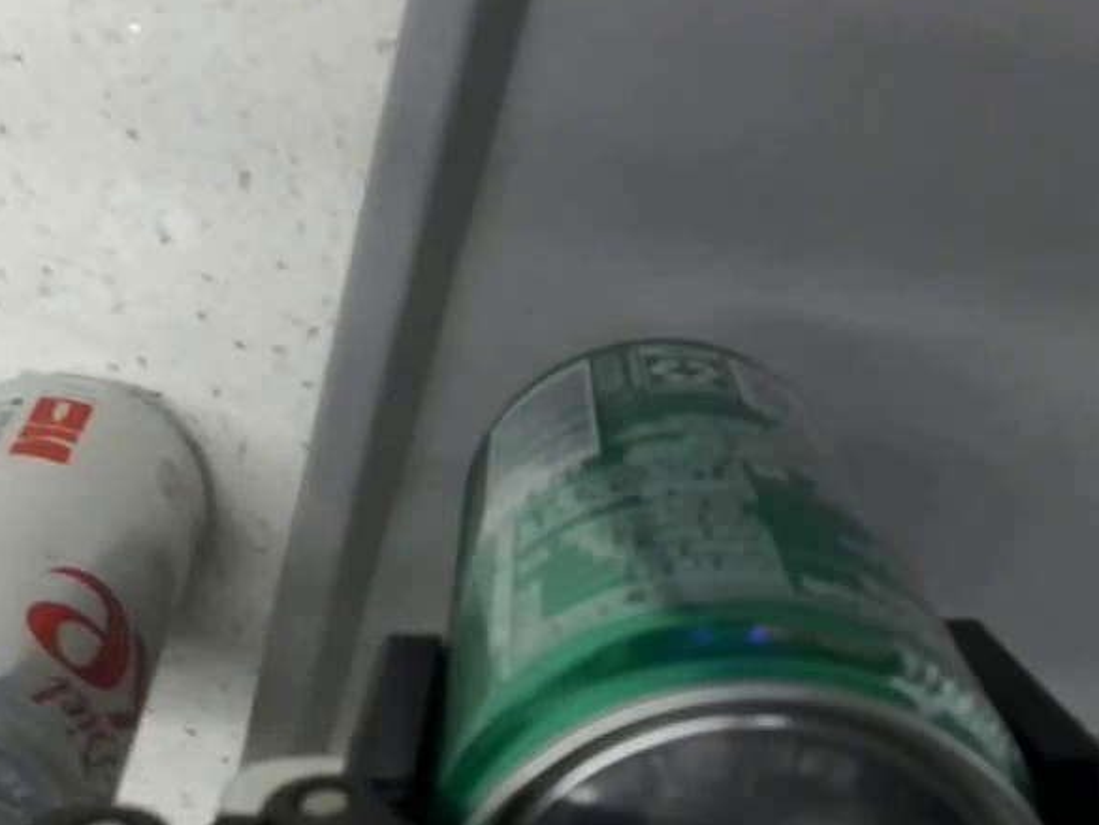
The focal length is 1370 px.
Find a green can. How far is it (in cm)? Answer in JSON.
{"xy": [734, 765], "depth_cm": 12.4}
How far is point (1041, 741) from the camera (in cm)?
13.3
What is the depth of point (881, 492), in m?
0.29
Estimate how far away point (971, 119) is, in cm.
24.3
